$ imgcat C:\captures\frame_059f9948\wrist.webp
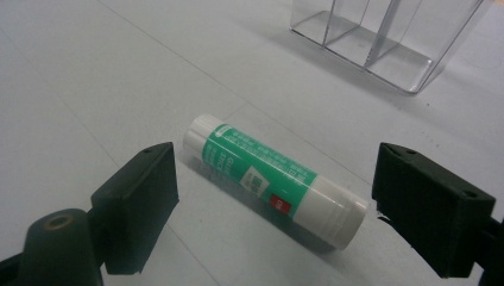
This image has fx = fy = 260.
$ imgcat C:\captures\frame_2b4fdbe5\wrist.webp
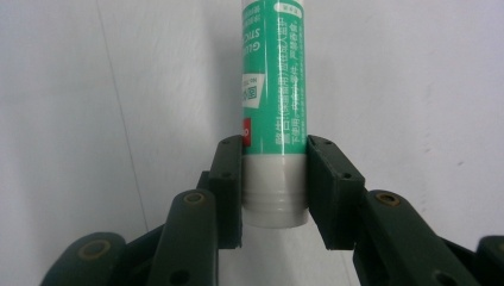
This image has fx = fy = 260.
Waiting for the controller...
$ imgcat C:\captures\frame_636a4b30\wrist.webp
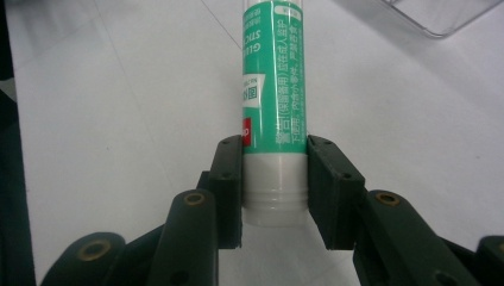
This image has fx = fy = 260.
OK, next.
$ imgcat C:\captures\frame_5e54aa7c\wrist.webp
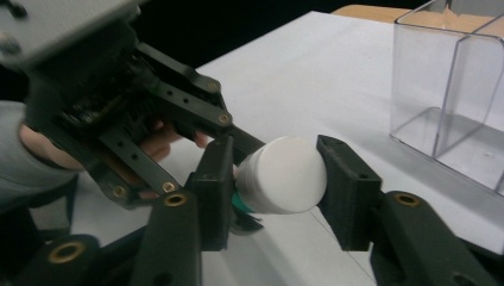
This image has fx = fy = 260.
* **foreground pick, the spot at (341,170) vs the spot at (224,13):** spot at (341,170)
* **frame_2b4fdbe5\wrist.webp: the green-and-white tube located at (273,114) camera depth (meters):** 0.086
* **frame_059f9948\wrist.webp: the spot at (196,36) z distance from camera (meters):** 0.245
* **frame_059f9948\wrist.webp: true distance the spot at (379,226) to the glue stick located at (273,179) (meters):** 0.062
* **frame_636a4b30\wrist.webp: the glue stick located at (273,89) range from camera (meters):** 0.087
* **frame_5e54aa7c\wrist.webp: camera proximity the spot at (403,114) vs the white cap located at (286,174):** white cap located at (286,174)
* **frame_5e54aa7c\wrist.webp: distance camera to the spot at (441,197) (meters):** 0.178
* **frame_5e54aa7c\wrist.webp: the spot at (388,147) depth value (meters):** 0.225
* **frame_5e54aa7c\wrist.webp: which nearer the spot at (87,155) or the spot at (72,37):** spot at (72,37)
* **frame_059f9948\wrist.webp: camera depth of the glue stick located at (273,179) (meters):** 0.122
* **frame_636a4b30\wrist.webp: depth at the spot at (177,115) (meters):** 0.192
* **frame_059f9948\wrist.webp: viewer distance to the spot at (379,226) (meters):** 0.133
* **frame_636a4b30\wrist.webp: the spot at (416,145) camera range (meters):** 0.140
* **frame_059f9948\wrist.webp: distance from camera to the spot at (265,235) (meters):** 0.129
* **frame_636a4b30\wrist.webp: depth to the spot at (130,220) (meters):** 0.169
